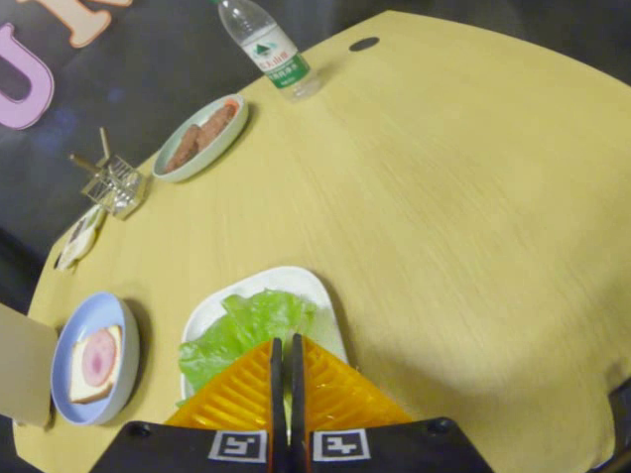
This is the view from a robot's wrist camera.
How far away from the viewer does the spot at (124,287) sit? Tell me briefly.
About 39.2 cm.

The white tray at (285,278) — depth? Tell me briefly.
About 24.3 cm from the camera.

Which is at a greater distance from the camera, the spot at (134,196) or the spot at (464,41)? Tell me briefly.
the spot at (134,196)

